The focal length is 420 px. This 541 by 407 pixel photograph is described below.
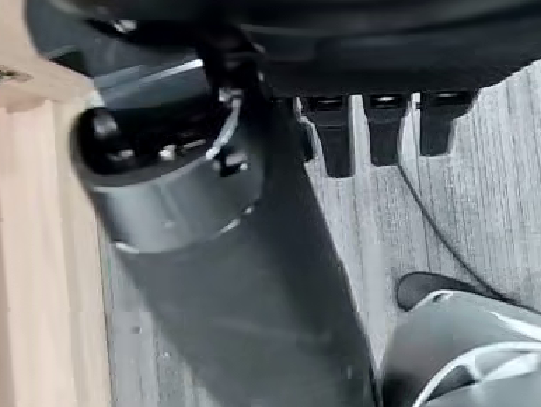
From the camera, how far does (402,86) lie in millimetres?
71

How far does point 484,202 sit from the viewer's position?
545 mm

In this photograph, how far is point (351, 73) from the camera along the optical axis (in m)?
0.065

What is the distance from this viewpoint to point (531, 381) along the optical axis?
0.126 meters

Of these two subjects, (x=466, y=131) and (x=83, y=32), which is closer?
(x=83, y=32)

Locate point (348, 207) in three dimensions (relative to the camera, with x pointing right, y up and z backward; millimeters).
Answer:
(114, -5, -608)

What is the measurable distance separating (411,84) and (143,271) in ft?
0.175

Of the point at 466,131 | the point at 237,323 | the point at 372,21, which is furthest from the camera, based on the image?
the point at 466,131

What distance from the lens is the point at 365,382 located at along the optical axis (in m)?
0.106

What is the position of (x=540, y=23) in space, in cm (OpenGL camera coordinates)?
(3.5, 2.4, -5.1)

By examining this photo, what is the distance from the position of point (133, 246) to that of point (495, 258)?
1.919 feet

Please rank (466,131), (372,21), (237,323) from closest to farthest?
(372,21) → (237,323) → (466,131)

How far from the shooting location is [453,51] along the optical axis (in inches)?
2.25

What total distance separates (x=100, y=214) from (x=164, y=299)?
0.017 m

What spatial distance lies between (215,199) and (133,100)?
17 millimetres

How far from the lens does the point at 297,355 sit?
0.282ft

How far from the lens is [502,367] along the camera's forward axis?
14.1 cm

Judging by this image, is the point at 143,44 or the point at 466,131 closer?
the point at 143,44

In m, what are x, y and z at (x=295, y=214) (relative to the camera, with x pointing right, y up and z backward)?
(0.004, -0.002, -0.072)

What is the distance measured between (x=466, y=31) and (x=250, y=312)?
0.056 m

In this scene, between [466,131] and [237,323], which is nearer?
[237,323]

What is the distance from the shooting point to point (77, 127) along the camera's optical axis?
67 mm

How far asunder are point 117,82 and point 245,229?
26 mm
